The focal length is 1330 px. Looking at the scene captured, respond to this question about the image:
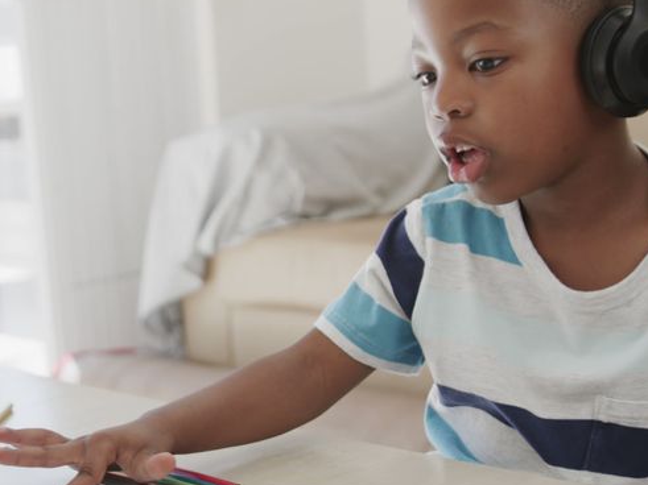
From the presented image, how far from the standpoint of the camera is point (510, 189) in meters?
0.89

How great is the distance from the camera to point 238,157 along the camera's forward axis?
8.49ft

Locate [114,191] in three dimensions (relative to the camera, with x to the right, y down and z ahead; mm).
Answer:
(-483, -118, 3049)

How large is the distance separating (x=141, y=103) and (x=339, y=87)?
63cm

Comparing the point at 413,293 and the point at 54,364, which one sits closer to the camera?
the point at 413,293

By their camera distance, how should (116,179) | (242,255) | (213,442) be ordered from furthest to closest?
(116,179) → (242,255) → (213,442)

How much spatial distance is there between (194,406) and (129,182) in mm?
2271

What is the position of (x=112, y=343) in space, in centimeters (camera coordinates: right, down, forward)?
(-49, 24, 308)

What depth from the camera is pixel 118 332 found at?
310 centimetres

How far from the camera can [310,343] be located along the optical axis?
97cm

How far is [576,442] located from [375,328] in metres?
0.16

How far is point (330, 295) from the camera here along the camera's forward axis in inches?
93.2

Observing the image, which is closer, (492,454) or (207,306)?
(492,454)

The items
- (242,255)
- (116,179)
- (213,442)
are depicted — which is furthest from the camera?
(116,179)

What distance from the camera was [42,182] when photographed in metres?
2.92

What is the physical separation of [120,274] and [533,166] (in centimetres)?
228

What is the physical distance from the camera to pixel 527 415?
937 mm

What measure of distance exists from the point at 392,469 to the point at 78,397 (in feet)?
1.04

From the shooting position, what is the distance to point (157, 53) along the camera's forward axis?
10.2ft

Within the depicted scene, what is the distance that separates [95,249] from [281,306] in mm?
681

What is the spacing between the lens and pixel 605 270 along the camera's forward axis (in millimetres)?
935

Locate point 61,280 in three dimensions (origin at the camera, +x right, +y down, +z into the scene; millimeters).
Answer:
(-591, 85, 2962)
